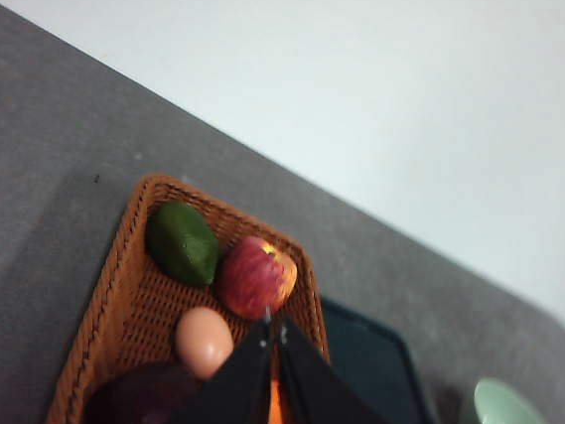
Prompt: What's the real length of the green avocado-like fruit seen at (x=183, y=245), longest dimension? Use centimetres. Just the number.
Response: 8.0

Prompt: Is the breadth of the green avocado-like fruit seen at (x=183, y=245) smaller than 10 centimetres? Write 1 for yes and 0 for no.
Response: 1

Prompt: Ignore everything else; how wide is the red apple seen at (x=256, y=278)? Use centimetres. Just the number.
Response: 6.8

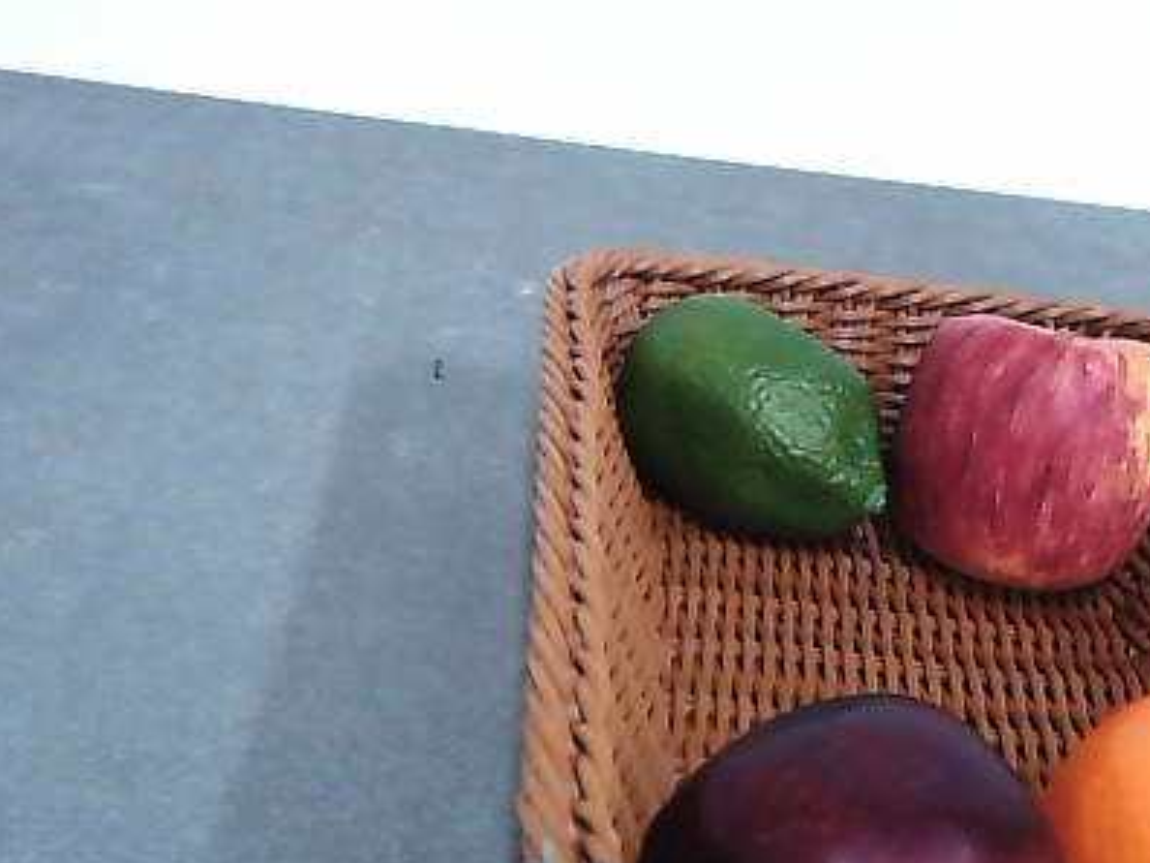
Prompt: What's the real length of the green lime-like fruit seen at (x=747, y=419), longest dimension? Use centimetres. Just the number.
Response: 8.0

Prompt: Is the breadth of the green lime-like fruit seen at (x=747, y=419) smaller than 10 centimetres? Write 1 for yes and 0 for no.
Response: 1

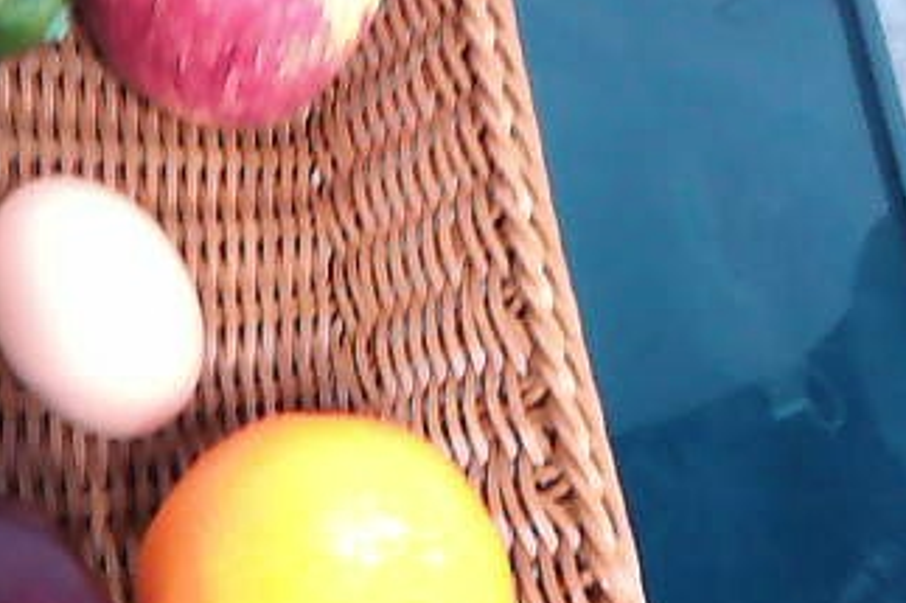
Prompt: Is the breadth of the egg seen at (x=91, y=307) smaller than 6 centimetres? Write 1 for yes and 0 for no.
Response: 1

